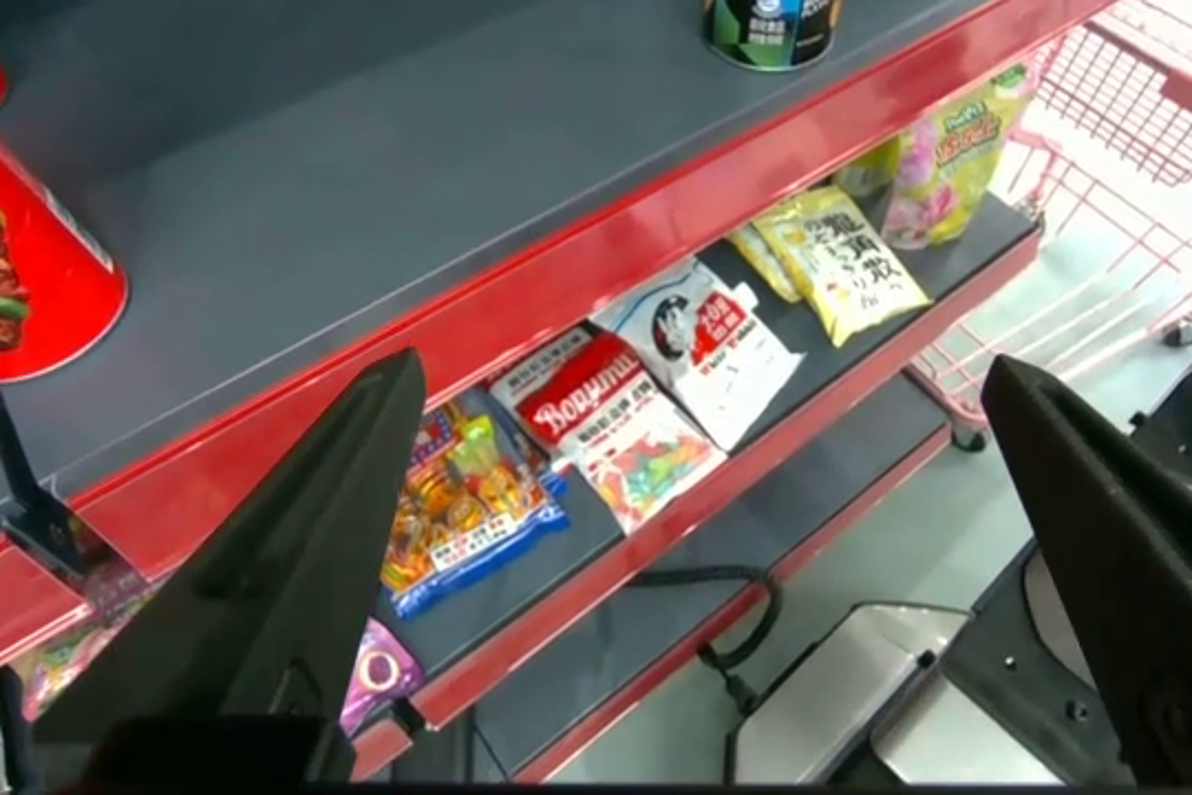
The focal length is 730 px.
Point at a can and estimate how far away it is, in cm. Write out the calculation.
Position in the image: (795, 40)
Endpoints: (705, 35), (831, 35)
Apparent size = 831 - 705 = 126 px
True size ~ 6.2 cm
Distance = focal length * true size / apparent size = 730 * 6.2 / 126 = 35.9 cm
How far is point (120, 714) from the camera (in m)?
0.063
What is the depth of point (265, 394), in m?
0.258
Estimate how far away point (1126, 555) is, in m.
0.089
